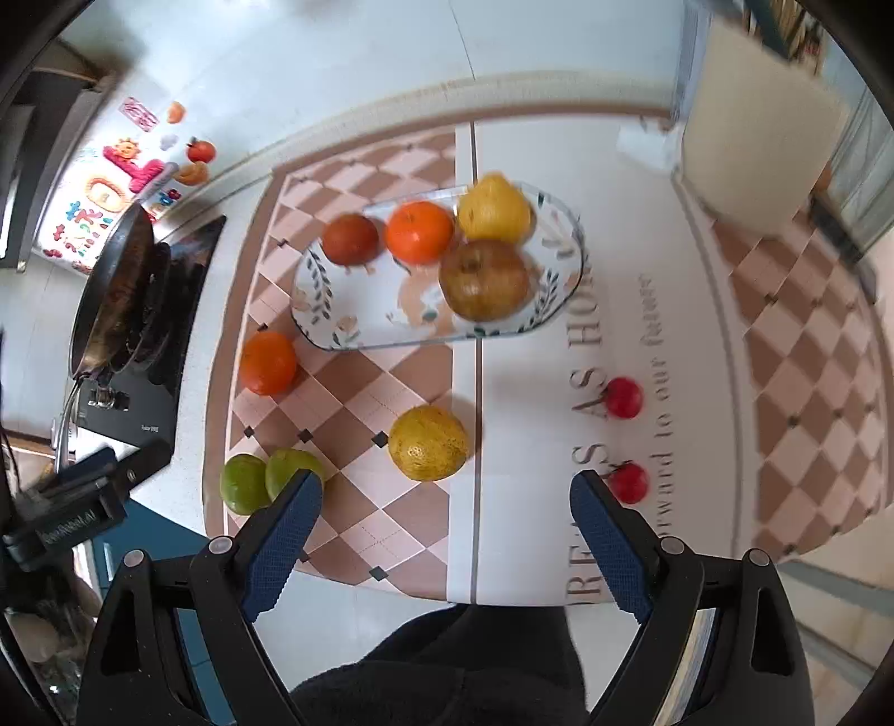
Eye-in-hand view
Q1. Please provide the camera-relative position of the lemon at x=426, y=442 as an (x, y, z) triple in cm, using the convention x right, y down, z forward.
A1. (-1.2, 4.1, 22.1)

